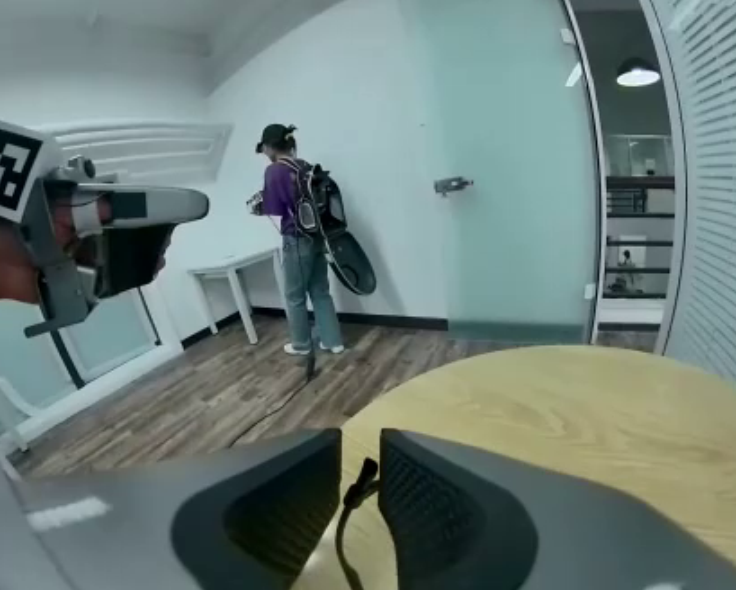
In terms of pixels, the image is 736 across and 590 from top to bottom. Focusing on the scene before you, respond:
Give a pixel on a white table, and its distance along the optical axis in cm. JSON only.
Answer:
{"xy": [225, 268], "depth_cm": 207.2}

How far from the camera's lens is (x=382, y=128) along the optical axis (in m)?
1.570

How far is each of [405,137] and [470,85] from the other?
0.480m

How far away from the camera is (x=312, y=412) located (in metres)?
1.346

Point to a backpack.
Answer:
(317,200)

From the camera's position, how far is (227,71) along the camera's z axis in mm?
1987

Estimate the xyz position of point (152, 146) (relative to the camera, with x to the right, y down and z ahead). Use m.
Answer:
(-1.945, -1.358, 1.893)

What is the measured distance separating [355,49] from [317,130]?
61.8cm

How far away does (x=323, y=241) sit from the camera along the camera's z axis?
1.695m

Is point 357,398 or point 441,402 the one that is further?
point 357,398

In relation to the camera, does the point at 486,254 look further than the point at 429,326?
No

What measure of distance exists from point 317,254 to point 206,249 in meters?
1.637

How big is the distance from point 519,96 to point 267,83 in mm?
1900

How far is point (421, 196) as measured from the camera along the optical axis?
1.618 metres

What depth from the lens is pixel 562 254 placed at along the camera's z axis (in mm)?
1316

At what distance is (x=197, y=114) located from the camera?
7.351ft

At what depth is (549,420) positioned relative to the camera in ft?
0.825

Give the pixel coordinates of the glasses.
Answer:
[351, 500]

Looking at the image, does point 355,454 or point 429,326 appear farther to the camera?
point 429,326

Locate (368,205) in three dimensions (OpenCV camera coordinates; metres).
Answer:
(0.001, -0.615, 1.828)
